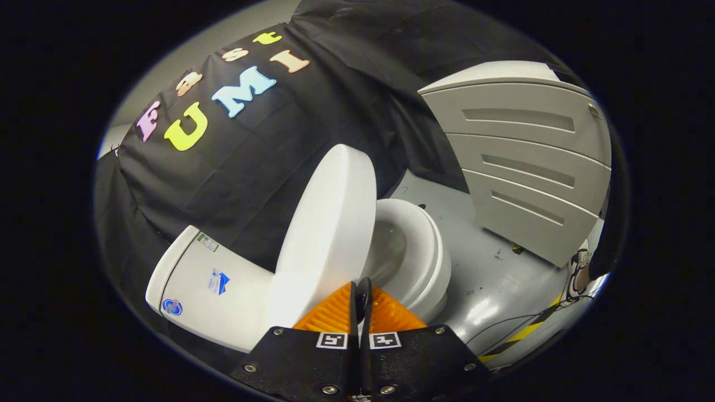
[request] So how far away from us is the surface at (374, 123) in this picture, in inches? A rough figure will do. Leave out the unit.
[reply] 43
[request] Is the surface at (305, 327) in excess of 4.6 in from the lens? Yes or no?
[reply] No
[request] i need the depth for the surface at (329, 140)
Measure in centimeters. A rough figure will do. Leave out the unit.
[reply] 105
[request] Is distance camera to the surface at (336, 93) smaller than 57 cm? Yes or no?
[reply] No
